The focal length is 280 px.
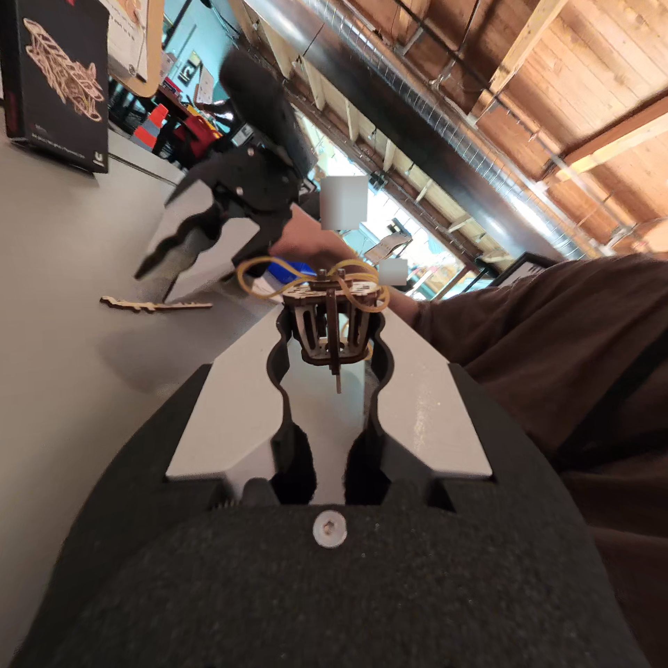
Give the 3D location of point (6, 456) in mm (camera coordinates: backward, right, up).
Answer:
(-108, -127, -47)

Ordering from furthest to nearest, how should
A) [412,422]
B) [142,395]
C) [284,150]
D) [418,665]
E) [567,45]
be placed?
[567,45], [284,150], [142,395], [412,422], [418,665]

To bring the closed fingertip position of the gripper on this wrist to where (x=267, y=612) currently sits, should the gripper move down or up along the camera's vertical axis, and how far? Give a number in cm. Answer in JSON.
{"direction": "down", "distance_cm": 5.5}

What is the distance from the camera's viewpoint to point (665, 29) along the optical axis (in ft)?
6.591

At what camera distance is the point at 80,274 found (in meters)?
0.212

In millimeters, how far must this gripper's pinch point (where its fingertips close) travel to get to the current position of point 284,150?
160

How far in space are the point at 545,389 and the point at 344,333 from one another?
0.240 metres

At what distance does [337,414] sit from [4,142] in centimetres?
44.1

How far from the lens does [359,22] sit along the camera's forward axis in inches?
127.08

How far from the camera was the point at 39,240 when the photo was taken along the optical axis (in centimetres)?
20.9

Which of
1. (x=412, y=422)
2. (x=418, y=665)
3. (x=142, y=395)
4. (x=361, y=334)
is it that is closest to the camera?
(x=418, y=665)

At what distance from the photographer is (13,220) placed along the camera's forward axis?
0.675 feet

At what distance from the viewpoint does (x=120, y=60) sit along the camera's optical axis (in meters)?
0.384

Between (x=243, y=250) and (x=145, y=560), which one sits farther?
(x=243, y=250)

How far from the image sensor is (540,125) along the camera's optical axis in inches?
131.58

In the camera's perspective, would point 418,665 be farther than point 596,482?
No

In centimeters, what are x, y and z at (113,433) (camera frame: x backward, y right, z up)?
(-14.2, -11.2, -5.1)

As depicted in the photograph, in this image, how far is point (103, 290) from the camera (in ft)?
0.708

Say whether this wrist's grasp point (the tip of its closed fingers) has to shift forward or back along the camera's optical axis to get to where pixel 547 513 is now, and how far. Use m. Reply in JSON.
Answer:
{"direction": "back", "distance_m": 0.097}

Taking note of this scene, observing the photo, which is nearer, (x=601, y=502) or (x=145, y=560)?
(x=145, y=560)

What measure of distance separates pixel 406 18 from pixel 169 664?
15.400 feet

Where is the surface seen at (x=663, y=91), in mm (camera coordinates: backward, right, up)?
(-2289, 2693, 1979)

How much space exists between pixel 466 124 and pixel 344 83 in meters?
1.890

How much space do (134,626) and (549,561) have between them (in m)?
0.066

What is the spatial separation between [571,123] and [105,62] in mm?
4401

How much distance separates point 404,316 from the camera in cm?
46.6

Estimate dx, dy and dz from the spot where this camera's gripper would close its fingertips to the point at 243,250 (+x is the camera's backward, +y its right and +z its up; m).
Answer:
(-0.088, -0.078, 0.057)
